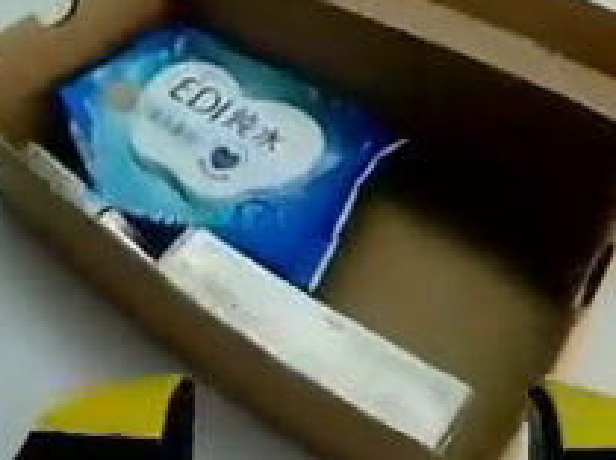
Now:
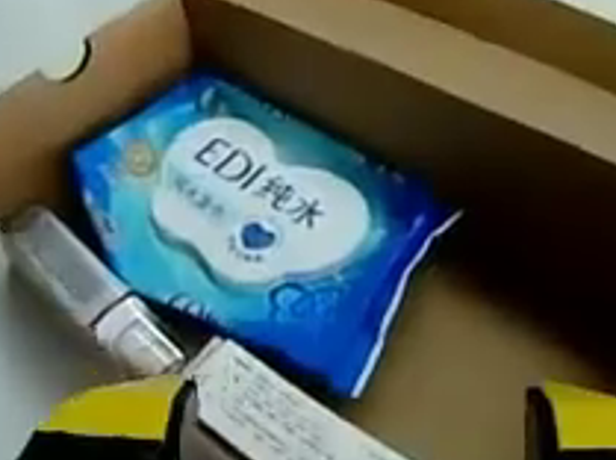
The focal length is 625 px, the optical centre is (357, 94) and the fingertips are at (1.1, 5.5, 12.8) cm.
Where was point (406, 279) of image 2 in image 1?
[355, 193]
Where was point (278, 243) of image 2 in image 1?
[243, 164]
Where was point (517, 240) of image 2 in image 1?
[454, 161]
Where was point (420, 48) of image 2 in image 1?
[374, 0]
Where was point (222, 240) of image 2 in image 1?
[193, 162]
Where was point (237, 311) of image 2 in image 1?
[206, 220]
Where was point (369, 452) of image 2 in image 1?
[323, 314]
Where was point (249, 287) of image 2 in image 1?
[216, 201]
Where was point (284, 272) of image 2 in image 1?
[248, 189]
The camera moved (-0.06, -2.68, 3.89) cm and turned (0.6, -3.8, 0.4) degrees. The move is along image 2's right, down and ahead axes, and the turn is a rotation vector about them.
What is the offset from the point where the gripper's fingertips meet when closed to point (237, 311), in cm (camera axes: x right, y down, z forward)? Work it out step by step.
Match in image 1: (206, 220)
Lens distortion: too large to triangulate
Depth ≈ 24.1 cm
Right of the camera ≈ -4.9 cm
Down from the camera ≈ 8.8 cm
From the fingertips = (right, down, depth) - fingertips = (-4.9, 8.8, 24.1) - (1.1, 5.5, 12.8) = (-6.0, 3.3, 11.3) cm
Would closing now pinch that exact spot? no
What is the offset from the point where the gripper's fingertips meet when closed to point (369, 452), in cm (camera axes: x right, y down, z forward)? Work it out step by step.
Match in image 1: (323, 314)
Lens distortion: too large to triangulate
Depth ≈ 16.0 cm
Right of the camera ≈ 0.3 cm
Down from the camera ≈ 10.4 cm
From the fingertips = (right, down, depth) - fingertips = (0.3, 10.4, 16.0) - (1.1, 5.5, 12.8) = (-0.8, 4.9, 3.2) cm
Would closing now pinch that exact spot? no
